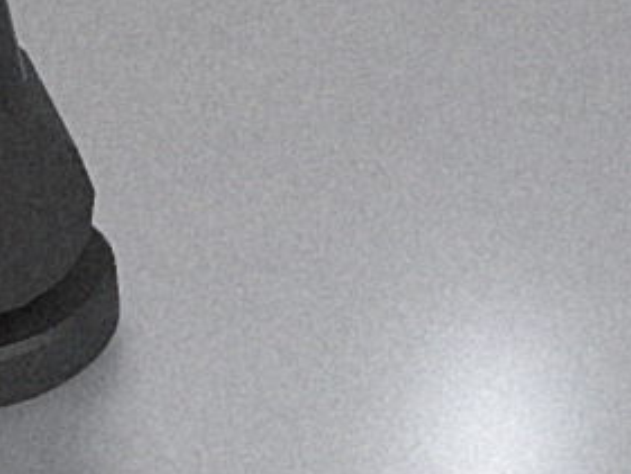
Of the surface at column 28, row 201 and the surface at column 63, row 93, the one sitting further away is the surface at column 63, row 93.
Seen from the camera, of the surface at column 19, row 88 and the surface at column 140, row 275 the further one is the surface at column 140, row 275.
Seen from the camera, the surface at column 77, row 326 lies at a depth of 0.532 m.
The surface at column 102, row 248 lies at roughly 0.579 m from the camera.
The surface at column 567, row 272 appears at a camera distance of 0.624 m.
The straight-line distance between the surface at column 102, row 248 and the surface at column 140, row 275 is 0.045 m.
